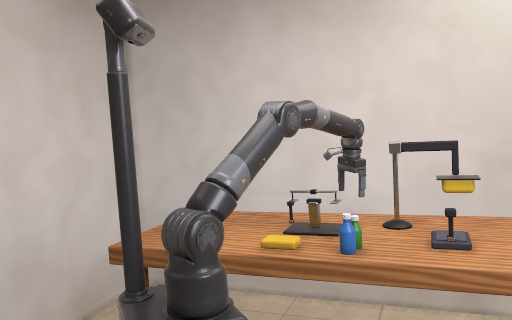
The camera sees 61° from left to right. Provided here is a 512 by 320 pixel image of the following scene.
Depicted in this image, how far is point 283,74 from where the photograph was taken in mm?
3016

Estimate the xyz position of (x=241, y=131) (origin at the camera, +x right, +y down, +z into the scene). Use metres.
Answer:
(-0.105, -0.206, 3.173)

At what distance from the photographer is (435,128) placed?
269.5cm

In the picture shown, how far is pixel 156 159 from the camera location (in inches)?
136.43

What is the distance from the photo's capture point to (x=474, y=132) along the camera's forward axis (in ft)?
8.59

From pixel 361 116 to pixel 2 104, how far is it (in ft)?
7.03

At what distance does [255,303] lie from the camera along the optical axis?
3.07 metres

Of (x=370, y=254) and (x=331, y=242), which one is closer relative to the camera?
(x=370, y=254)

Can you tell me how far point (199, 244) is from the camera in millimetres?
991

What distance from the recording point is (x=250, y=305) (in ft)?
9.99

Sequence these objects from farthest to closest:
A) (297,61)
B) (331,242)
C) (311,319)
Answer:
(297,61), (311,319), (331,242)

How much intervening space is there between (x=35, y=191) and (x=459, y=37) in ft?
8.85

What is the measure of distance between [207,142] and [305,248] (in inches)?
70.65

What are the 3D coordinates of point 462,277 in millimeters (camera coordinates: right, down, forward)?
(632, 360, 1342)

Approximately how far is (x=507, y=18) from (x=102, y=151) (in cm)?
274.8

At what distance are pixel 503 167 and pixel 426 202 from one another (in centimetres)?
47.8

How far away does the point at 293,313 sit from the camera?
2.88 m

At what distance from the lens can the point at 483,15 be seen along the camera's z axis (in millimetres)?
2541

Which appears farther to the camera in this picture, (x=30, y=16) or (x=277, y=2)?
(x=277, y=2)

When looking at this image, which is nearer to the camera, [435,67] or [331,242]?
[331,242]

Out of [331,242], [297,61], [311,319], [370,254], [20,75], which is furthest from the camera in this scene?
[297,61]

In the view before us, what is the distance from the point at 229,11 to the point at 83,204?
5.542ft

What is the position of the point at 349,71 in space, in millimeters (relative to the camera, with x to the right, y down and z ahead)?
(608, -576, 2851)
